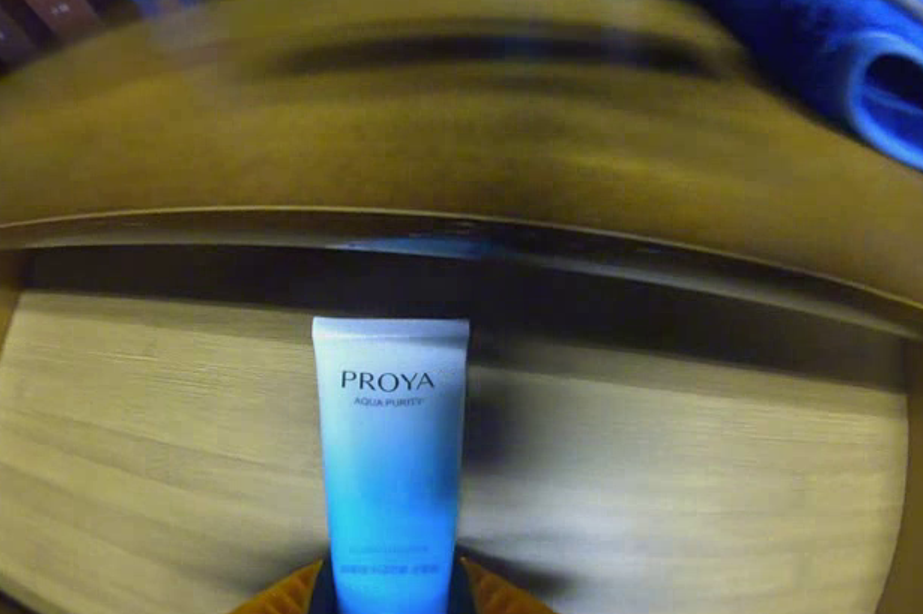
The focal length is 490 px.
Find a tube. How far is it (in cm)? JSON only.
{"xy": [388, 358], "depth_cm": 10.6}
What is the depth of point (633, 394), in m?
0.17
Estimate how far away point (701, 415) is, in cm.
16.2
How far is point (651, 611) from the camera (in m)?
0.15
